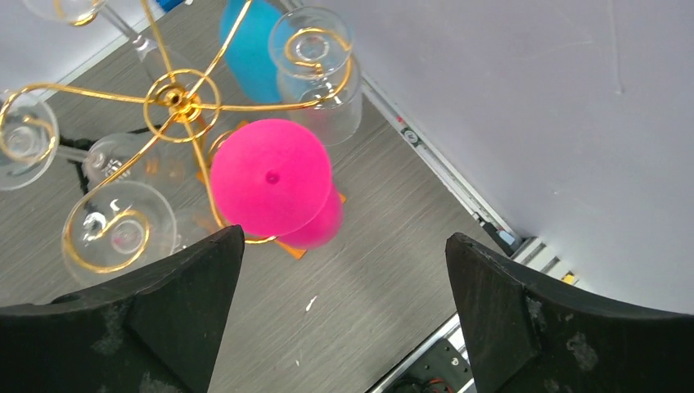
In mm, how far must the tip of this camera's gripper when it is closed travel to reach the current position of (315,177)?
82

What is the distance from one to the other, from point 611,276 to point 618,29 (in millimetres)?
352

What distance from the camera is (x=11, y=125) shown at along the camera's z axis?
0.245 meters

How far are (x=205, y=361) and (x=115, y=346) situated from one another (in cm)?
5.1

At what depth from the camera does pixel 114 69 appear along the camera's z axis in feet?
1.992

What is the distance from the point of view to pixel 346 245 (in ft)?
1.828

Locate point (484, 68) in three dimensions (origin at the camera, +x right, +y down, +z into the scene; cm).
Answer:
(14.8, -14.1, 38.4)

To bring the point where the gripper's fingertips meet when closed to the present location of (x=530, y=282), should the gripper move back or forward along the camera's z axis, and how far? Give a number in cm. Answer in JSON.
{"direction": "back", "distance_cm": 5.9}

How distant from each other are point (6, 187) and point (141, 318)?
0.248 metres

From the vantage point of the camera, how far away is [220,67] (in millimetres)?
604

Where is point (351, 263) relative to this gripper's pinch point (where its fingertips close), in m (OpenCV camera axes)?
(0.007, 0.086, 0.403)

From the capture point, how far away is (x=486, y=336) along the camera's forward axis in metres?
0.106

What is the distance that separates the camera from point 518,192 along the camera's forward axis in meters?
0.508

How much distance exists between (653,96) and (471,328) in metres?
0.258

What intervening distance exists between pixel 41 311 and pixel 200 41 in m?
0.661

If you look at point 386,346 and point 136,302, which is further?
point 386,346

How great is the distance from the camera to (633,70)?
0.840 ft

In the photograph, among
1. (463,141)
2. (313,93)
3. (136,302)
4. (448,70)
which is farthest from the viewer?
(463,141)

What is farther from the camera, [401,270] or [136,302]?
[401,270]

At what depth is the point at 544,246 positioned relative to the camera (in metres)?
0.554

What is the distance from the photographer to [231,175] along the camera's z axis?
8.76 inches

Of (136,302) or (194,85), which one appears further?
(194,85)

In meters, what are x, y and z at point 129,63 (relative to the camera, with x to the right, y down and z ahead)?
(-0.381, -0.233, 0.609)

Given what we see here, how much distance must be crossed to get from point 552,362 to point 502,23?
1.089 feet

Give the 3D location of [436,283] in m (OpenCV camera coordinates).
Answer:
(0.136, 0.133, 0.547)

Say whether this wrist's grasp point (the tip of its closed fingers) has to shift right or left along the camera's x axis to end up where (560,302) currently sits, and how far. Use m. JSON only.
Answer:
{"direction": "right", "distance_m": 0.048}

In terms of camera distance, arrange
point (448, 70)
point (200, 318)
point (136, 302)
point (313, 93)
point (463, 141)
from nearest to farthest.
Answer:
point (136, 302) → point (200, 318) → point (313, 93) → point (448, 70) → point (463, 141)
